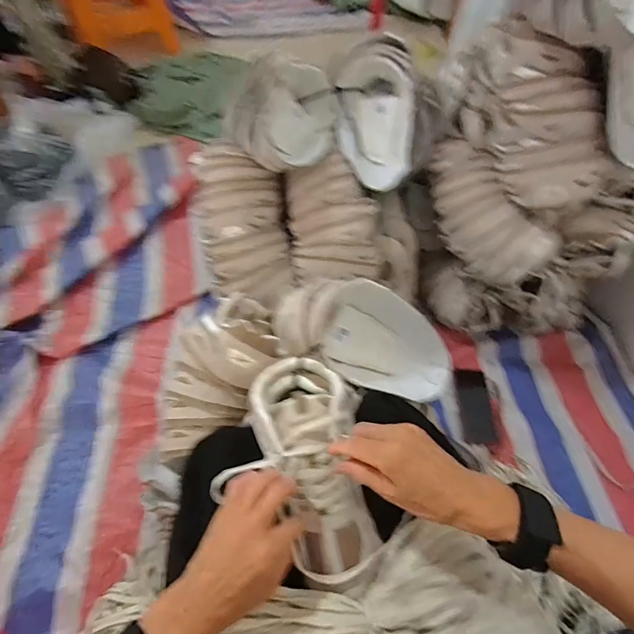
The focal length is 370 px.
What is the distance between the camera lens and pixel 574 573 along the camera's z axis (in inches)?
10.36

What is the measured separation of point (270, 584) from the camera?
12.33 inches

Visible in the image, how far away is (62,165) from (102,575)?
106.2cm

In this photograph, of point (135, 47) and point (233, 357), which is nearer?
point (233, 357)

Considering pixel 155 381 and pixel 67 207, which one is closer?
pixel 155 381

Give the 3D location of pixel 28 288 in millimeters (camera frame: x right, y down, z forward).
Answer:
(-677, -67, 878)

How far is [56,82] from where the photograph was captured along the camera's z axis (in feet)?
4.091

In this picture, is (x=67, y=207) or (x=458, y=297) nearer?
(x=458, y=297)

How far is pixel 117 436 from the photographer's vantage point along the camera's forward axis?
714 millimetres

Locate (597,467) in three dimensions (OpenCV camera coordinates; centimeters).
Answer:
(54.8, 29.3, 73.2)

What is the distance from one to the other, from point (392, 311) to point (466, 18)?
1.486 m

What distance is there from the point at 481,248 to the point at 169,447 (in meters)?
0.628

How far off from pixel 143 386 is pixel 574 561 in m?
0.740

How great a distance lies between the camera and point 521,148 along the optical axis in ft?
2.031

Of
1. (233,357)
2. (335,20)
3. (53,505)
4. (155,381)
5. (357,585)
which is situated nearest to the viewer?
(357,585)

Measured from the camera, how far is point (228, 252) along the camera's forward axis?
692mm

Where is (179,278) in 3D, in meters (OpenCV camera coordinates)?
(-0.346, -0.098, 0.943)

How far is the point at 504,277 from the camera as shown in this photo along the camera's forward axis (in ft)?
2.265

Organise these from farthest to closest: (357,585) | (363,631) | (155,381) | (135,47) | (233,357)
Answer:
(135,47)
(155,381)
(233,357)
(357,585)
(363,631)

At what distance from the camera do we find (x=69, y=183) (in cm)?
107.8

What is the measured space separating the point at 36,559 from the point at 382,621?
1.978 ft

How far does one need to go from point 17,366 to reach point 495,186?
0.990 m

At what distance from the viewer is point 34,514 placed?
662 mm
